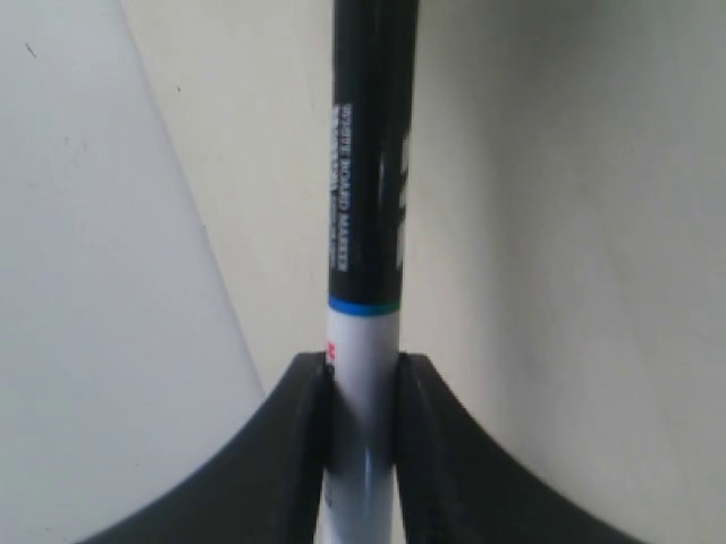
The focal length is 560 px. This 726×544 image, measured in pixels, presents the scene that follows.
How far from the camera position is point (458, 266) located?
139 mm

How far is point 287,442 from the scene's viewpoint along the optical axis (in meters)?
0.081

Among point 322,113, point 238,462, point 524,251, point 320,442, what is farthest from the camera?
point 322,113

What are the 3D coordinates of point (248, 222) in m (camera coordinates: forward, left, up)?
(0.220, 0.044, 0.010)

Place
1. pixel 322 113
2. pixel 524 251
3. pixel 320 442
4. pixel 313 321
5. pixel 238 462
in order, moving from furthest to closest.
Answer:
pixel 313 321, pixel 322 113, pixel 524 251, pixel 320 442, pixel 238 462

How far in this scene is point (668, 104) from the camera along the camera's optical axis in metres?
0.089

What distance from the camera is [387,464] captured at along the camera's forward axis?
0.106 metres

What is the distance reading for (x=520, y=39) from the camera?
0.105m

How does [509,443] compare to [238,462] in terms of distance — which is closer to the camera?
[238,462]

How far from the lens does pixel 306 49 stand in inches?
6.12

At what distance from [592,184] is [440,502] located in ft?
0.214

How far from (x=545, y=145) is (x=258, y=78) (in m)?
0.105

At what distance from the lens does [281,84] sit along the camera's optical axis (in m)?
0.171

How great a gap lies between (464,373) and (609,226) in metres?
0.063

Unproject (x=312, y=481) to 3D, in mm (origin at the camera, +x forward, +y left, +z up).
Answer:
(87, 7, -36)

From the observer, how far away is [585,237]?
4.28 inches

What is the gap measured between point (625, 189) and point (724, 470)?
55 mm

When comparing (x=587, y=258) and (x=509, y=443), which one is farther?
(x=509, y=443)

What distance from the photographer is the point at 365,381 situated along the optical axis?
10.0 cm

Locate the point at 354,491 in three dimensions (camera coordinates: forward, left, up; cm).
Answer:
(10.4, 0.1, -4.5)

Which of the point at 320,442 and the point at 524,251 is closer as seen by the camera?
the point at 320,442

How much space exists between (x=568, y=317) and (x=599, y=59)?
0.171 ft

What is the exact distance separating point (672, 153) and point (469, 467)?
0.060m
